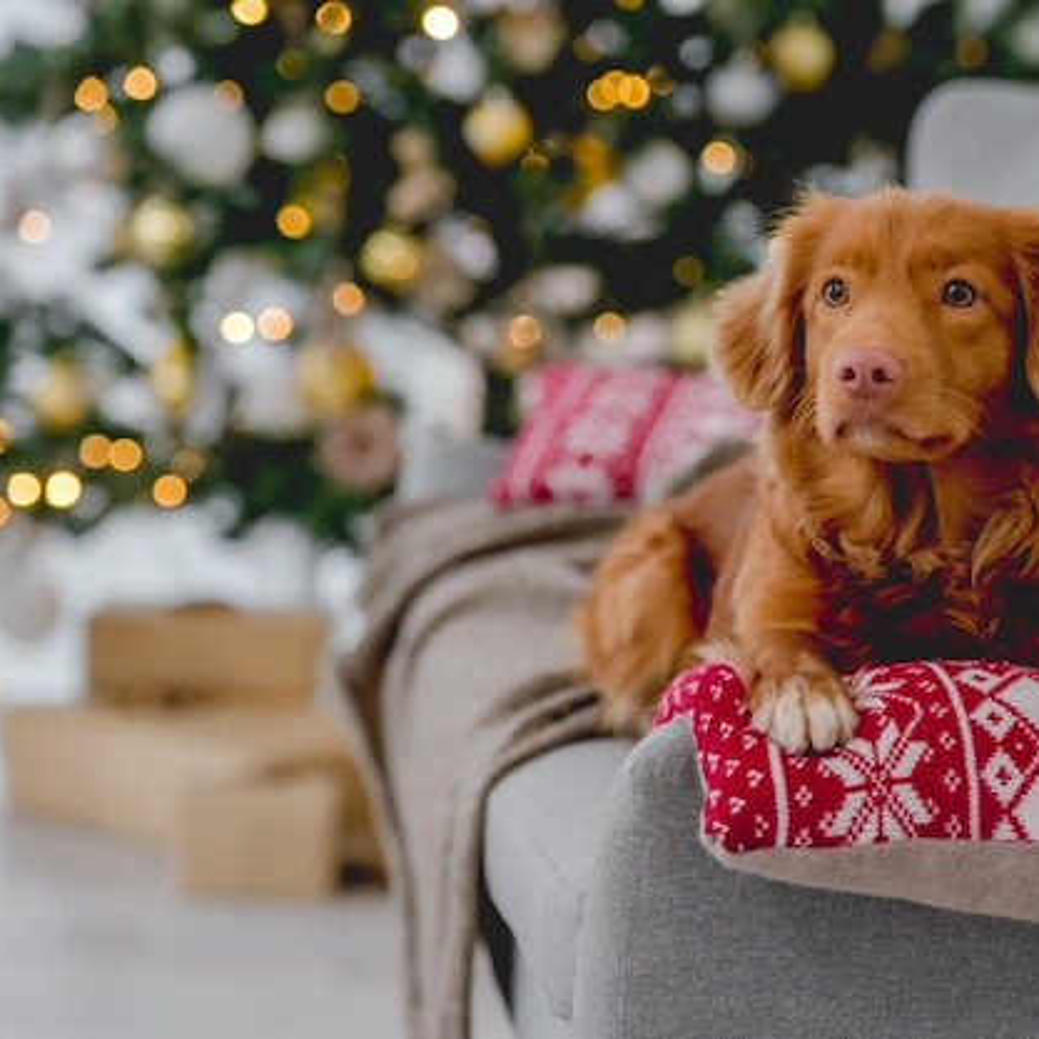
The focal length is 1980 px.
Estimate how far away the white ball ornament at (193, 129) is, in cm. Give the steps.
Endpoints: (146, 135), (255, 135)
Physical size ≈ 20.3 cm
Size in pixels = 255 - 146 = 109 px
Distance = focal length × physical size / size in pixels = 1980 × 20.3 / 109 = 368.8 cm
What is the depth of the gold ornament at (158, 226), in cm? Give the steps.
Endpoints: (176, 203), (135, 258)
Physical size ≈ 13.6 cm
Size in pixels = √((176 - 135)² + (258 - 203)²) = 69 px
Distance = focal length × physical size / size in pixels = 1980 × 13.6 / 69 = 390.3 cm
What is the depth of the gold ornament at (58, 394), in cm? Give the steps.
Endpoints: (61, 356), (61, 431)
Physical size ≈ 14.9 cm
Size in pixels = 431 - 356 = 75 px
Distance = focal length × physical size / size in pixels = 1980 × 14.9 / 75 = 393.4 cm
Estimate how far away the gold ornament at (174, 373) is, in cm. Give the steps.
Endpoints: (173, 341), (179, 415)
Physical size ≈ 14.9 cm
Size in pixels = √((179 - 173)² + (415 - 341)²) = 74 px
Distance = focal length × physical size / size in pixels = 1980 × 14.9 / 74 = 398.7 cm
